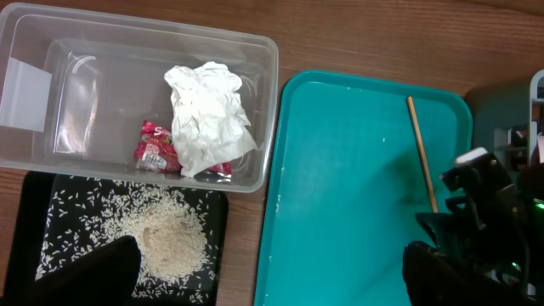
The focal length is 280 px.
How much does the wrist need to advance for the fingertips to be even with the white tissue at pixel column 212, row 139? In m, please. Estimated 0.275 meters.
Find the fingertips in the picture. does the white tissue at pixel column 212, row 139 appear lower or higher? The white tissue at pixel column 212, row 139 is higher in the picture.
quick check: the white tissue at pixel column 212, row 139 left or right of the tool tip From what I can see, left.
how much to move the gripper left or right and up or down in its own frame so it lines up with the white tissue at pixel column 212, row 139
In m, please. Go 0.081 meters to the left and 0.076 meters down.
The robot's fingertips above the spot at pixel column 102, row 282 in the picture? Yes.
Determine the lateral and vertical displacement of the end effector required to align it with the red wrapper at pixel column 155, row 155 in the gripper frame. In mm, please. In the tool frame, pointing the fingers straight at the red wrapper at pixel column 155, row 155 calls for a shift of 160 millimeters to the left and 96 millimeters down.
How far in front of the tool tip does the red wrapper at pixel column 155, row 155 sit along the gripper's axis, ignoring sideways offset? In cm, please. Looks like 26.5 centimeters.
